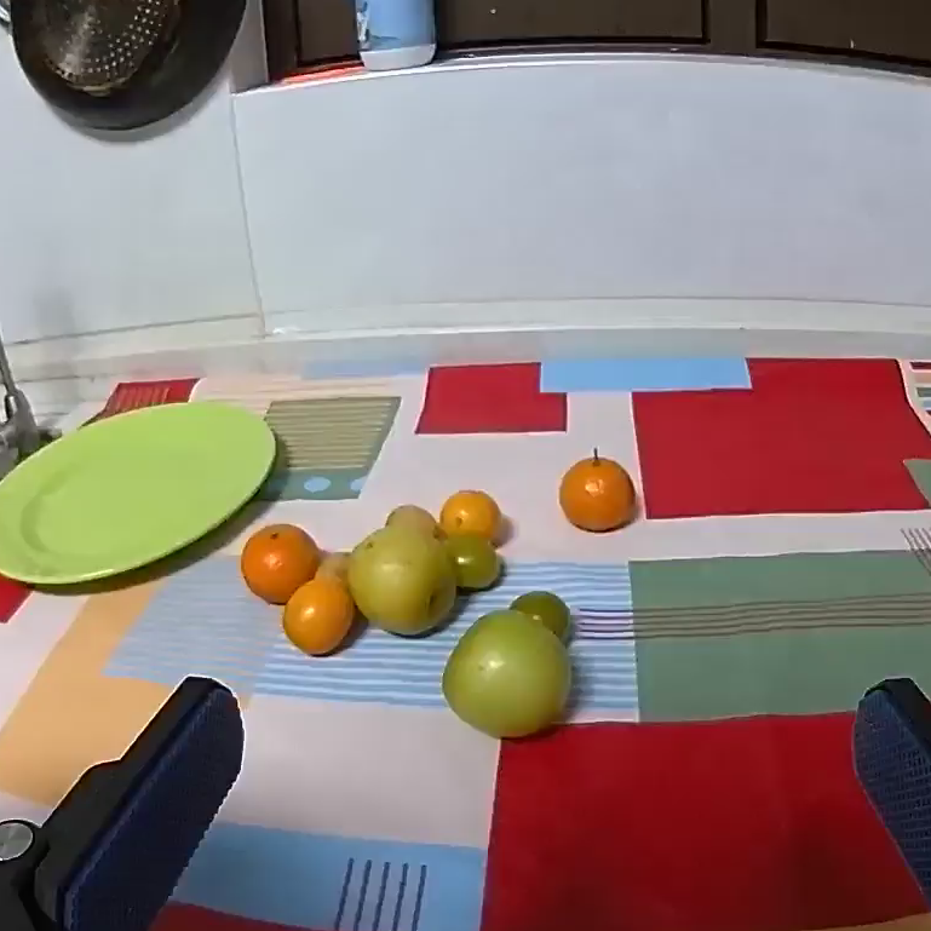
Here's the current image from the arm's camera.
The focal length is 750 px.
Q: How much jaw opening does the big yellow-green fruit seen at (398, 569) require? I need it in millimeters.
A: Looks like 47 mm.
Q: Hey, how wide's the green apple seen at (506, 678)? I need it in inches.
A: About 1.9 in, judging by the image.
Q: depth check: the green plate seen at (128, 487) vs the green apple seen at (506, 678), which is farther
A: The green plate is deeper.
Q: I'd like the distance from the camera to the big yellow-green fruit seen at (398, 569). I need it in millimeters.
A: The depth is 322 mm.
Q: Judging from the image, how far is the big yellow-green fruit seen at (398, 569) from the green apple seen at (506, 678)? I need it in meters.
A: ~0.081 m
